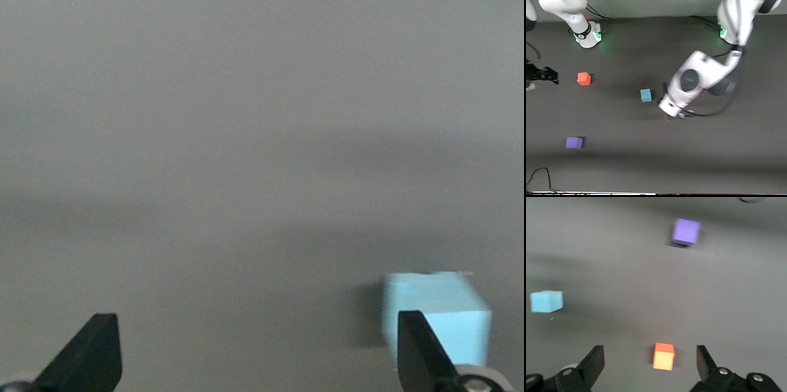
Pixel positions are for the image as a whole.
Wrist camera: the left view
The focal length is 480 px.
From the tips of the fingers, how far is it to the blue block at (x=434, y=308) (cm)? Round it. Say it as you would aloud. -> twenty-six centimetres
